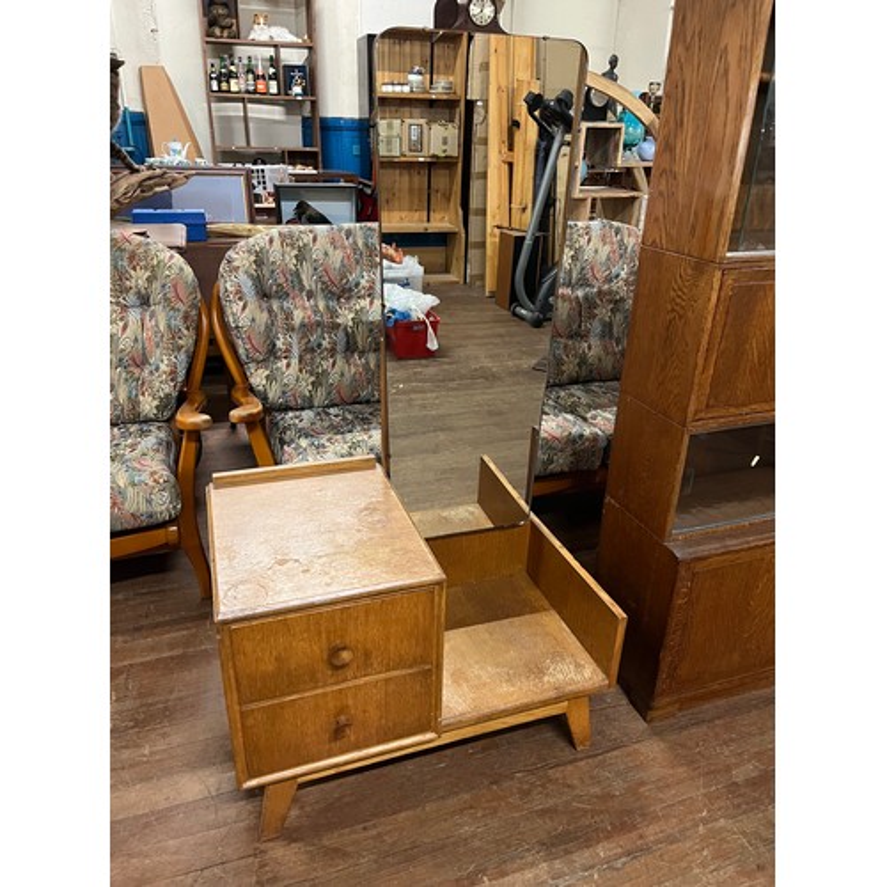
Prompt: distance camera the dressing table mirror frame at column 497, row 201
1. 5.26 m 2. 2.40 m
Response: 2

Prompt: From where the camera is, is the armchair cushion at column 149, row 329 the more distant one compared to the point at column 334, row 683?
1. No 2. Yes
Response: 2

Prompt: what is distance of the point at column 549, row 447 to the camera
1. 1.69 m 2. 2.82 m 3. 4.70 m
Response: 2

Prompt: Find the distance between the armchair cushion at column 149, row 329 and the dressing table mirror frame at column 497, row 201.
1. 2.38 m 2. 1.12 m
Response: 2

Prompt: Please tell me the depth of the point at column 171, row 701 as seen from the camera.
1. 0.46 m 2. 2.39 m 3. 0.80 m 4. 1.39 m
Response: 2

